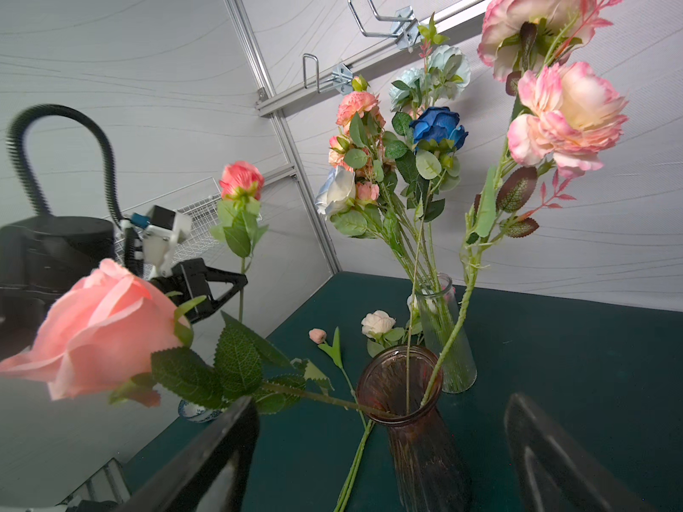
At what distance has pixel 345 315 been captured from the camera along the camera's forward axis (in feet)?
2.79

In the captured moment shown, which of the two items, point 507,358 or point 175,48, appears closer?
point 507,358

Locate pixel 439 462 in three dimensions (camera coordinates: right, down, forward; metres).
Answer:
(0.119, 0.232, 0.336)

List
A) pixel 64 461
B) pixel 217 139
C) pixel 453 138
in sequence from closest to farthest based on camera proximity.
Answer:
pixel 453 138 < pixel 64 461 < pixel 217 139

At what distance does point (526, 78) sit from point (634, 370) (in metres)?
0.53

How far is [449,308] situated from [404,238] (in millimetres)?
142

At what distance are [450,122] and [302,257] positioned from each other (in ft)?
2.58

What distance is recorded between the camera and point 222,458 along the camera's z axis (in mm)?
82

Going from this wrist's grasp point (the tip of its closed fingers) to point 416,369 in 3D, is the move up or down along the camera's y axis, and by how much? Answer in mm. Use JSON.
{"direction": "down", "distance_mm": 83}

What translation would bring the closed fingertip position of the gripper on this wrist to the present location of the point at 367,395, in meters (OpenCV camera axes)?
(0.019, 0.100, 0.235)

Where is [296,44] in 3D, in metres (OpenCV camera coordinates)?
(-0.120, -0.555, 0.818)

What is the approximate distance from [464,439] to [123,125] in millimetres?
954

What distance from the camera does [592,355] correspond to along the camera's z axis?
47.2cm

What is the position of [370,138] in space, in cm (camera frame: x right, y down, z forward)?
(5.0, -18.1, 46.4)

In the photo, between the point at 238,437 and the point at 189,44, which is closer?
the point at 238,437

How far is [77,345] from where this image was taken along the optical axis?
5.04 inches

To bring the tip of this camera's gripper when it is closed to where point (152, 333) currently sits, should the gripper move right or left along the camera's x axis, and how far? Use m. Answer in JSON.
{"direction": "left", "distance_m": 0.098}

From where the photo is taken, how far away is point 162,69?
0.79m

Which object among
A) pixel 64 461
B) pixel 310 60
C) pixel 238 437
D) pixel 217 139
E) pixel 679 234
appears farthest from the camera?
pixel 217 139

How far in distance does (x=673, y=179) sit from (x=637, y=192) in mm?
48

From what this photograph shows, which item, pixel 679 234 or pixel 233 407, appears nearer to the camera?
pixel 233 407

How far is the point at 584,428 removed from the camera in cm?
38.9

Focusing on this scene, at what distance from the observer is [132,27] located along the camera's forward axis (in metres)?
0.75

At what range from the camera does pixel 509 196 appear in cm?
21.5

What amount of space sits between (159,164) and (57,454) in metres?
0.61

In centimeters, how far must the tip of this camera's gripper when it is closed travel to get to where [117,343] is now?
11.4

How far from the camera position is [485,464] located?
1.330ft
